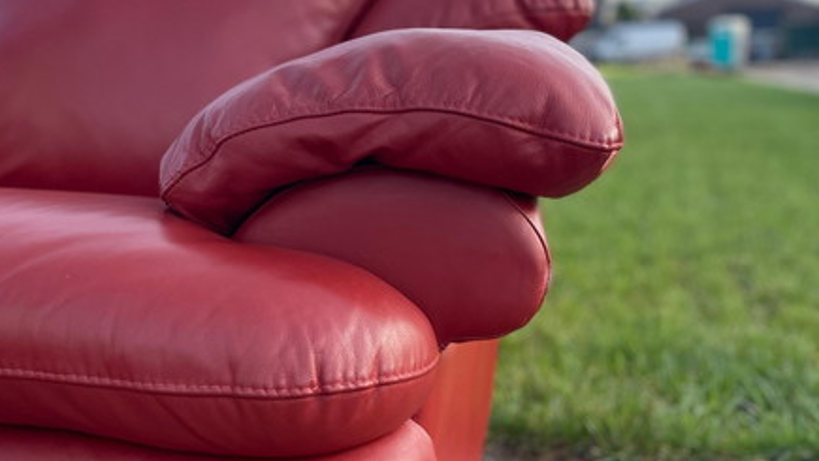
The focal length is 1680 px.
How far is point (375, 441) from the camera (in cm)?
128.6
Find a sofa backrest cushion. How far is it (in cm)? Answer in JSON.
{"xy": [151, 19], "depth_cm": 184.9}
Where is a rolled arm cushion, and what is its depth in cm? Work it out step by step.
Pixel: (398, 121)
Opposite edges: (164, 155), (609, 95)
Size in pixels = √((609 − 164)² + (155 − 95)²) = 449 px
Physical size ≈ 36.2 cm
Depth = focal length × physical size / size in pixels = 1680 × 36.2 / 449 = 135.4 cm
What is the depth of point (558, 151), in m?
1.33
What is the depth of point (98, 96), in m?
1.82
